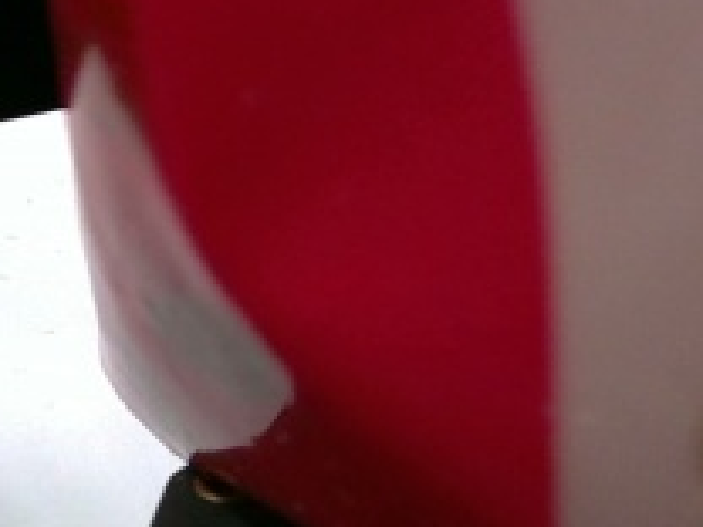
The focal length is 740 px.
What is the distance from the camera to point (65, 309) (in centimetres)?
24.9

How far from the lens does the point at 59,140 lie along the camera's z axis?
36.1 centimetres

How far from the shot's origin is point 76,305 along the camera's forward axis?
25.1 centimetres

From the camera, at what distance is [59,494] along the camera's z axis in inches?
7.25

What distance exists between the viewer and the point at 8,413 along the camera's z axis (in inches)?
8.08

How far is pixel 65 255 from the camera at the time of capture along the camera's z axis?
277 mm

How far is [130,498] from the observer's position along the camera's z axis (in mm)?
186
